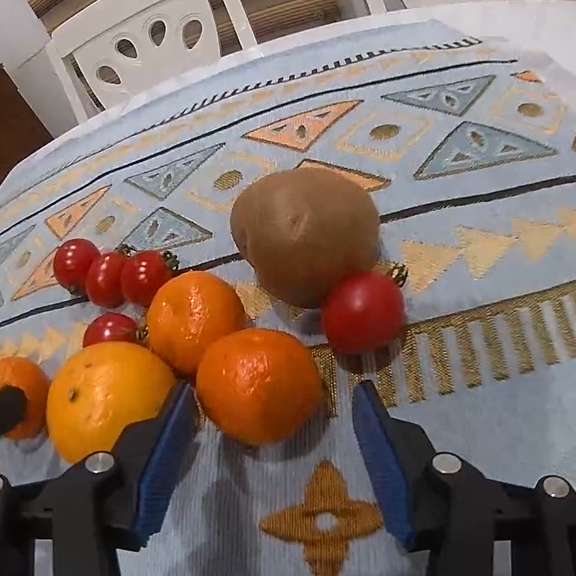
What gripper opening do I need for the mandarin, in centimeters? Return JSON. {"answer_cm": 4.0}
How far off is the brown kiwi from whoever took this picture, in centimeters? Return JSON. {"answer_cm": 13.2}
